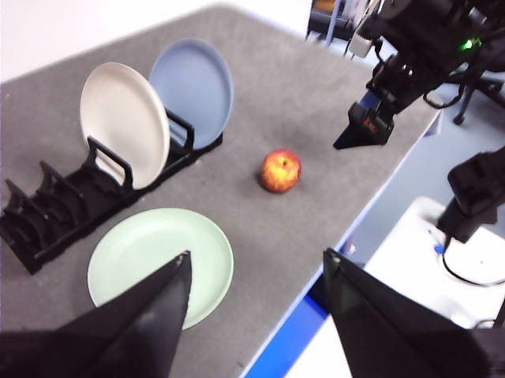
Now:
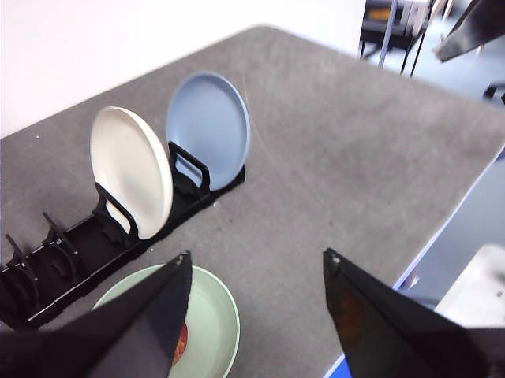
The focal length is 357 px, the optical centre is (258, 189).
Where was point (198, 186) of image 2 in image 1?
[182, 144]
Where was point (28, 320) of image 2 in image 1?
[33, 256]
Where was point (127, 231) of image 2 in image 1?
[121, 182]
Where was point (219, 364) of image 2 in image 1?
[217, 286]
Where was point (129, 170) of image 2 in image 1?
[121, 126]
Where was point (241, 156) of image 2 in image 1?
[224, 119]
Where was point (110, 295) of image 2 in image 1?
[113, 235]
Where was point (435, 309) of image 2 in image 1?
[383, 241]
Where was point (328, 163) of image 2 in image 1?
[294, 130]
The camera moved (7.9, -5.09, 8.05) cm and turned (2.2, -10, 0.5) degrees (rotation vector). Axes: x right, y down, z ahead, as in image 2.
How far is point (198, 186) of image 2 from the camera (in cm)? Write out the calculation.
Match in image 1: (182, 144)
Lens distortion: small
Without the rotation = (182, 144) rotated by (-2.2, 10, -0.5) degrees = (245, 159)
Disparity in x = 245 - 198 = 47 px
Pixels from centre = 245 - 258 = -13 px
Depth = (focal length × move right - pixels from centre × move ahead) / disparity = (357 × 7.9 - (-13) × 8.05) / 47 = (2820.3 - (-104.65)) / 47 = 2924.95 / 47 = 62.2 cm
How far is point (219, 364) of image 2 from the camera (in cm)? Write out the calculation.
Match in image 1: (217, 286)
Lens distortion: small
Without the rotation = (217, 286) rotated by (-2.2, 10, -0.5) degrees = (280, 301)
Disparity in y = 301 - 364 = -63 px
Pixels from centre = 301 - 189 = 112 px
Depth = (focal length × move down - pixels from centre × move ahead) / disparity = (357 × (-5.09) - 112 × 8.05) / (-63) = (-1817.13 - 901.6) / (-63) = -2718.73 / (-63) = 43.2 cm
